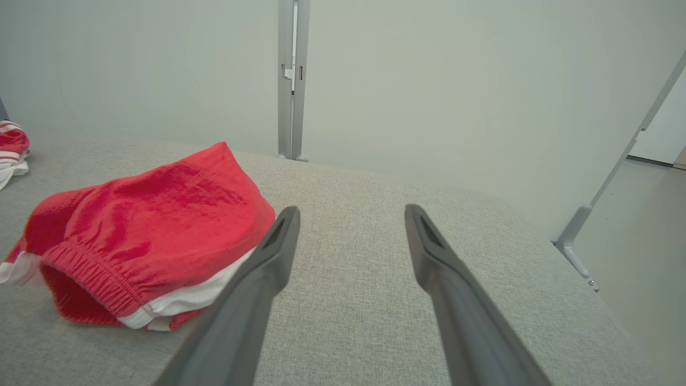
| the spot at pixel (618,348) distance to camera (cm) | 24.9 |
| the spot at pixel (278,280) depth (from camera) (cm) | 8.4 |
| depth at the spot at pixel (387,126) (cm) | 78.0 |
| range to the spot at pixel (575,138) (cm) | 74.8 |
